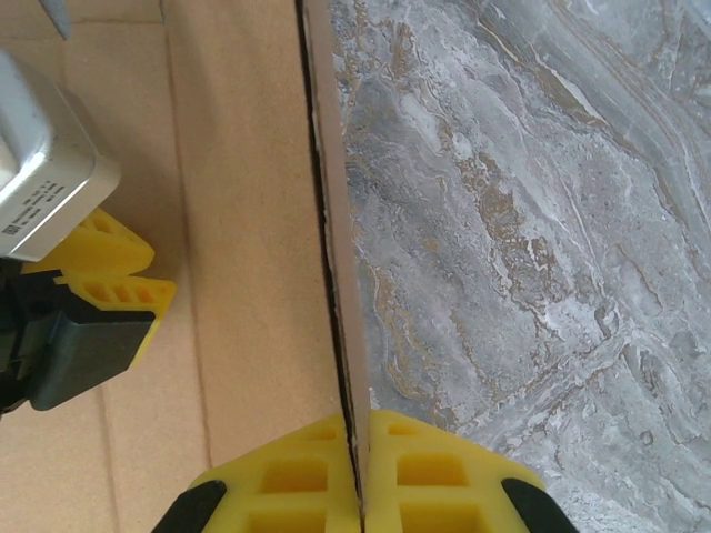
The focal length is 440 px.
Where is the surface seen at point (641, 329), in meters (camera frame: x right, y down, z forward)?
(0.213, 0.047, 0.322)

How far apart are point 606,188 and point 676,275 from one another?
95 mm

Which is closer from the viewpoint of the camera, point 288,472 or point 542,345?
point 288,472

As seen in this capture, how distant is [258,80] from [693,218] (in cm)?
33.1

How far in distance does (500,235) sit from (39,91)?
0.818 feet

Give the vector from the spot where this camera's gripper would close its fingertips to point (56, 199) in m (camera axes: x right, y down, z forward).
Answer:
(-0.085, -0.054, 0.027)

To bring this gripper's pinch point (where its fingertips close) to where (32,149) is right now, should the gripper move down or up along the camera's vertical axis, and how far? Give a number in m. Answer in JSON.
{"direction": "up", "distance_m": 0.064}

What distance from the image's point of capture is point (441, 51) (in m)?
0.265

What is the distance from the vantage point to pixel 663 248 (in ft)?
1.057

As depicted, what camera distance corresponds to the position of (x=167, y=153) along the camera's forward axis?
221mm

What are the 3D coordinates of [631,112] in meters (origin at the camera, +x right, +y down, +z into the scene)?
(0.195, -0.110, 0.305)

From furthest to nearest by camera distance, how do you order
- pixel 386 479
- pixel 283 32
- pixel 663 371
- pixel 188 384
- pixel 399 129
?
1. pixel 663 371
2. pixel 399 129
3. pixel 188 384
4. pixel 283 32
5. pixel 386 479

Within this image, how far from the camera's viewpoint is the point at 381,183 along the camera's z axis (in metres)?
0.262

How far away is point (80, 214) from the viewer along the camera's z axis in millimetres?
134

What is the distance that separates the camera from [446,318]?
28.0 centimetres

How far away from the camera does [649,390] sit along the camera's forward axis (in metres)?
0.329

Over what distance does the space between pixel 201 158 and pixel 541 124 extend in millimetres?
216

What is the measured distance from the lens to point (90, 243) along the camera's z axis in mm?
184

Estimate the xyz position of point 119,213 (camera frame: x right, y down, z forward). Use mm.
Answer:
(-123, -28, 223)

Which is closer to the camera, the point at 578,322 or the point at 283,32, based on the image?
the point at 283,32

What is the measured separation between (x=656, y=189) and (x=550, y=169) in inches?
3.67

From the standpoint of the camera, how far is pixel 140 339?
179 millimetres

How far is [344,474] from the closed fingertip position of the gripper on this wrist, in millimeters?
28

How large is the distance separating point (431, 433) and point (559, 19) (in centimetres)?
30.8

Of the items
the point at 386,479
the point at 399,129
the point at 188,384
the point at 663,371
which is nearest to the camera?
the point at 386,479

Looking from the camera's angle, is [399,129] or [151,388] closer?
[151,388]

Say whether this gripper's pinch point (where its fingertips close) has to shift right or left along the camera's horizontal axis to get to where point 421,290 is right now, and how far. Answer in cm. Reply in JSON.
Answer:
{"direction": "right", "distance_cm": 4.0}
